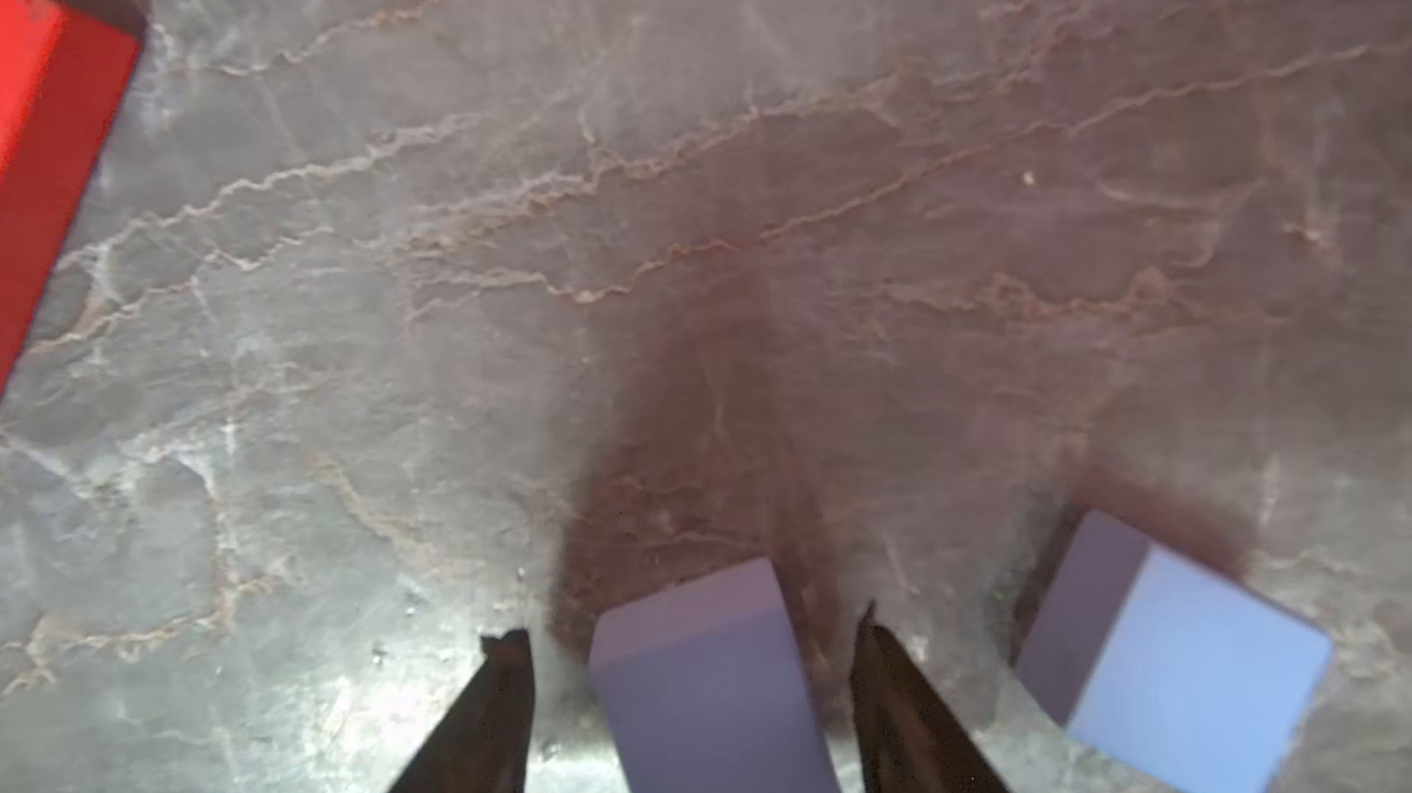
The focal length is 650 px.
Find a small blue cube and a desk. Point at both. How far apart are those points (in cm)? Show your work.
Small blue cube: pixel (715, 718), depth ≈ 9.1 cm
Desk: pixel (677, 144), depth ≈ 10.2 cm
Offset across the image ≈ 7.8 cm
Depth offset = 10.2 − 9.1 = 1.1 cm
Straight-line distance = √(offset across the image² + depth offset²) = √(7.8² + 1.1²) = 7.9 cm
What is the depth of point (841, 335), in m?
0.103
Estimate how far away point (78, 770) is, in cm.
10.4
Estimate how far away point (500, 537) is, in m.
0.104
